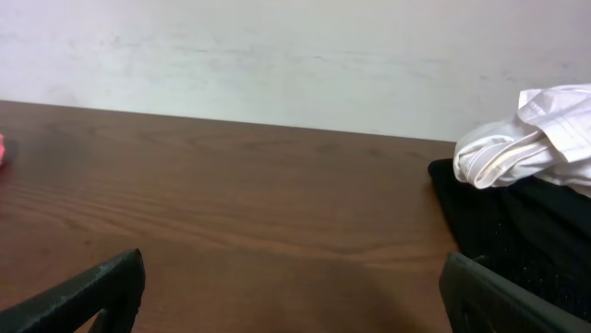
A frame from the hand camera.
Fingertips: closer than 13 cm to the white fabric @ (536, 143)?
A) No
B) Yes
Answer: A
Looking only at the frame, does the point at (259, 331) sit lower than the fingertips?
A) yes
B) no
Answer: A
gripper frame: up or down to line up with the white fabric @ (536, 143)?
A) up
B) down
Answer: B
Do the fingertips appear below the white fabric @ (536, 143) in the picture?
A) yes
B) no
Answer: A
